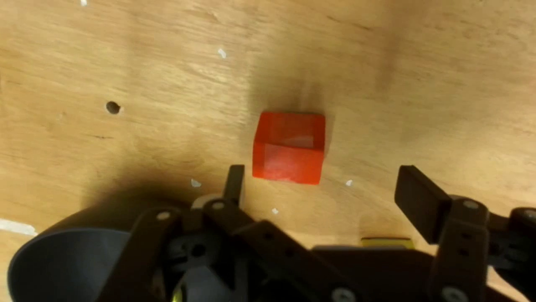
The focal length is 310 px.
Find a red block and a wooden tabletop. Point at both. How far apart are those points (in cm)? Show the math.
Red block: pixel (289, 149), depth: about 16.8 cm
Wooden tabletop: pixel (167, 75), depth: about 19.1 cm
Offset across the image: about 8.7 cm
Depth offset = 19.1 - 16.8 = 2.3 cm
Distance = sqrt(offset across the image^2 + depth offset^2) = sqrt(8.7^2 + 2.3^2) = 9.0 cm
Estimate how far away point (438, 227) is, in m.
0.130
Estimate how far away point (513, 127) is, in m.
0.183
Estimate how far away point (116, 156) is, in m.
0.225
